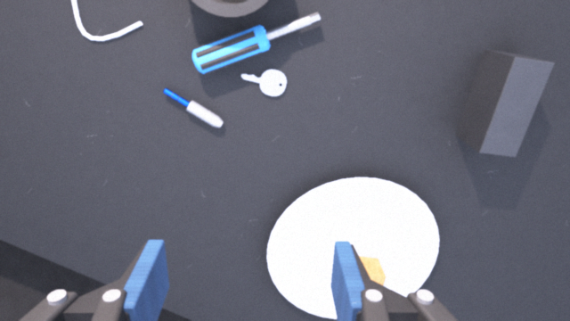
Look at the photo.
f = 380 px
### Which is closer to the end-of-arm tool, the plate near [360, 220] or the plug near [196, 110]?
the plug

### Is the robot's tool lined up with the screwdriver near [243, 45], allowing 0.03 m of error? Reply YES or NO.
NO

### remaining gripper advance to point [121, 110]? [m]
0.299 m

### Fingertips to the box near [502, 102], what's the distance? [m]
0.340 m

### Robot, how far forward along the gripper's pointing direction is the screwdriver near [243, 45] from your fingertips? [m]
0.273 m

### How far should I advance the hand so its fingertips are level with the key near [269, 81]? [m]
0.296 m

